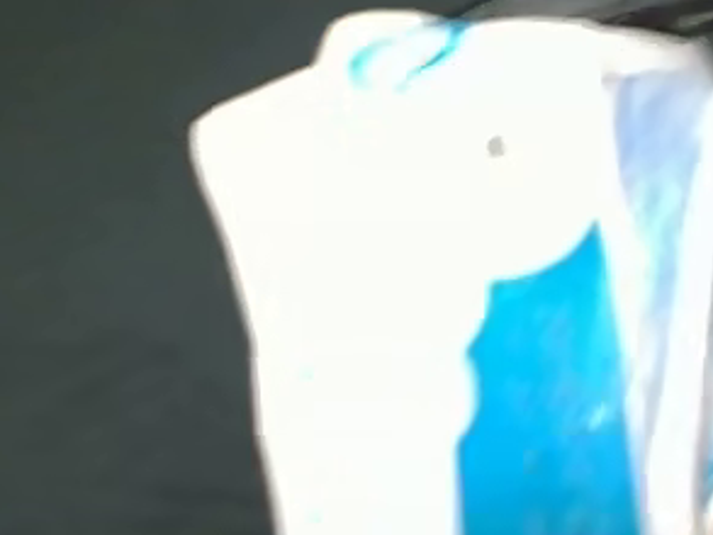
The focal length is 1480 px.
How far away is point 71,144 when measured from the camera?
0.510m

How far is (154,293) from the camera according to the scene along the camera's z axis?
50.1 centimetres

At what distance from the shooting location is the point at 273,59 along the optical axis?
1.840 feet

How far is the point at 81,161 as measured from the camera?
0.509 metres

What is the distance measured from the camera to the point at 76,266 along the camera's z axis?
0.493m

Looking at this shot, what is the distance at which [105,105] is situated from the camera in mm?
522

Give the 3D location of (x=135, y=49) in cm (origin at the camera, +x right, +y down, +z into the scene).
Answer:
(-8.1, -7.9, 53.6)

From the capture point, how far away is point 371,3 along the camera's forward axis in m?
0.594

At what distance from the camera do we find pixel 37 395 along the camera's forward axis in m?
0.469

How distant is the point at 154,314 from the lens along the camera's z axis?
19.62 inches

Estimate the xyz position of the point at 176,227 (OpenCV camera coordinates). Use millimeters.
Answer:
(-63, -14, 515)
